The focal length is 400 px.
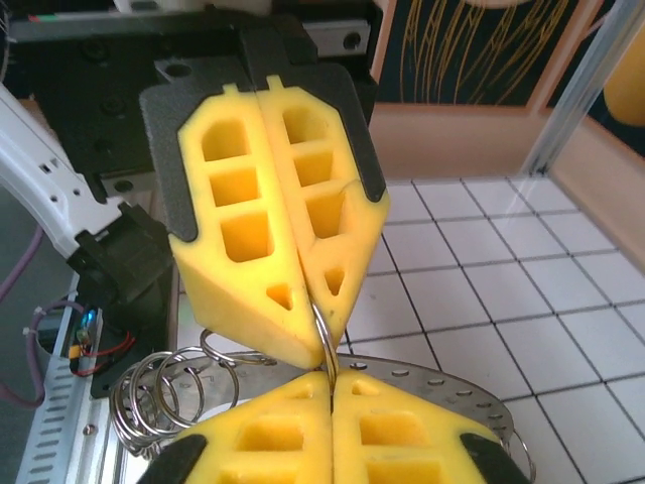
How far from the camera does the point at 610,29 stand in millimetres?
662

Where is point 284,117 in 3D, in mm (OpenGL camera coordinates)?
(-9, 31, -96)

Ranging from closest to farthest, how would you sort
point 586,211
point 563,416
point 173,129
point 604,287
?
point 173,129, point 563,416, point 604,287, point 586,211

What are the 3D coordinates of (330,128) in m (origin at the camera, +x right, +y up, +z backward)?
(0.002, 0.029, -0.097)

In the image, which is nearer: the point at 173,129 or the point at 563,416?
the point at 173,129

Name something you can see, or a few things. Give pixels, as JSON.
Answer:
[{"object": "keyring", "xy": [325, 338]}]

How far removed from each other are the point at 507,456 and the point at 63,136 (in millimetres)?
126

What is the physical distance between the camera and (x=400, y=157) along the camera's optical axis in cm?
77.2

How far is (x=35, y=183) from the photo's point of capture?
336 millimetres

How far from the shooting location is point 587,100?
73.9 centimetres

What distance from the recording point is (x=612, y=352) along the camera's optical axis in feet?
1.687

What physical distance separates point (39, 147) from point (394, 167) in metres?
0.591

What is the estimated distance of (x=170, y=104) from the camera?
8.9 cm

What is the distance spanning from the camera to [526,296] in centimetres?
56.6

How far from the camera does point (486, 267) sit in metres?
0.597

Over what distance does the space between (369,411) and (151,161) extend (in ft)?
0.344

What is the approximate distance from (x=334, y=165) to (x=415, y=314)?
1.498ft

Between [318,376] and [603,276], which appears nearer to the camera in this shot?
[318,376]
